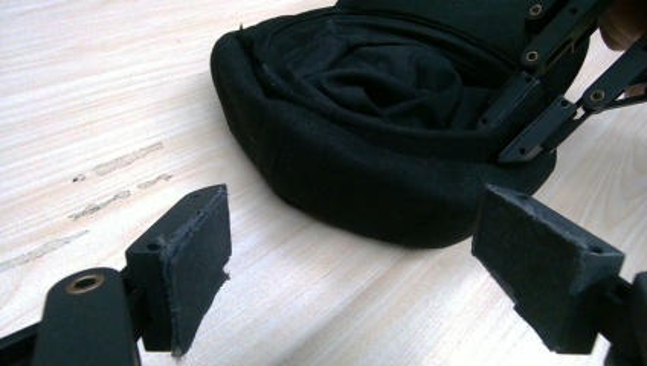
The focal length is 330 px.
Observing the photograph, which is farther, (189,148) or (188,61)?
(188,61)

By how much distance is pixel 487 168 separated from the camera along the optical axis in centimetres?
16.9

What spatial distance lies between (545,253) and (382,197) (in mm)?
89

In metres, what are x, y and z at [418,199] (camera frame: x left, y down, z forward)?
(-0.044, 0.007, 0.154)

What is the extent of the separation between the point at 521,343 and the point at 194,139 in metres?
0.216

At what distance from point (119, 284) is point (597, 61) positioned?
52.6 cm

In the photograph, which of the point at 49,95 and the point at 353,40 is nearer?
the point at 49,95

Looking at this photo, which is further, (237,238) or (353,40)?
(353,40)

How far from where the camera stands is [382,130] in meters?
0.155

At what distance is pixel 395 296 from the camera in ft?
0.552

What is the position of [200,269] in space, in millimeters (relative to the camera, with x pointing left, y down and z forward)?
(29, 20, 77)

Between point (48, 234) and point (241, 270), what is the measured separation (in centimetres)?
9.4

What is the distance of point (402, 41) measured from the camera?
0.286 metres

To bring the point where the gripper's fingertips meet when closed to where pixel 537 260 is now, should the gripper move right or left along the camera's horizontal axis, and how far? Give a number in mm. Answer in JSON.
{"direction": "right", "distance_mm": 39}

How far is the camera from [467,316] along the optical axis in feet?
0.547

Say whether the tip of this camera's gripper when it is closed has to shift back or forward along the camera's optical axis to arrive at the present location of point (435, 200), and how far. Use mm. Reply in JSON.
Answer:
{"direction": "forward", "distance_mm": 40}

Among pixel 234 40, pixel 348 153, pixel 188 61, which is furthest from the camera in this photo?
pixel 188 61

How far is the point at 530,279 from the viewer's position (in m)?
0.077

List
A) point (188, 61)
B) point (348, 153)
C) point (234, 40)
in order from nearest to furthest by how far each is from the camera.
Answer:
1. point (348, 153)
2. point (234, 40)
3. point (188, 61)

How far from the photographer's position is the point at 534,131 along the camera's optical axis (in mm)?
162

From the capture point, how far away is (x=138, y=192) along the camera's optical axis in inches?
7.13

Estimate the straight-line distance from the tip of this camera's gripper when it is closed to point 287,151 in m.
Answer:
0.061

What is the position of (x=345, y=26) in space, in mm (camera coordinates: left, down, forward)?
(-18, -131, 275)

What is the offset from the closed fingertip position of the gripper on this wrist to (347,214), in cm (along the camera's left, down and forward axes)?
(-0.3, 0.9, 5.9)

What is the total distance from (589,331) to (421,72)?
0.242m

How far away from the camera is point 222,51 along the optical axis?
0.192 metres

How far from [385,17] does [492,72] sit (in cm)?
10.1
